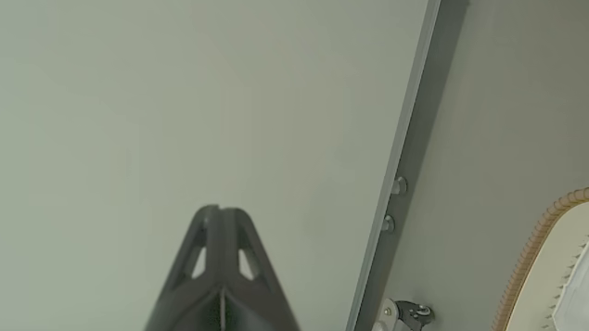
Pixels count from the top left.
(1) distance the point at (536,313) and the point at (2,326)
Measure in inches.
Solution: 33.6
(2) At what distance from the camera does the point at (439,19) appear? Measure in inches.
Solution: 31.5
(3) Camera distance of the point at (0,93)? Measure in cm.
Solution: 59.4
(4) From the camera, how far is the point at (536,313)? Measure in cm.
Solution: 48.8
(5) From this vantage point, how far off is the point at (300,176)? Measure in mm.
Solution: 812
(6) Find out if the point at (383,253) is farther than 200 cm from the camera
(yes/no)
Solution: no
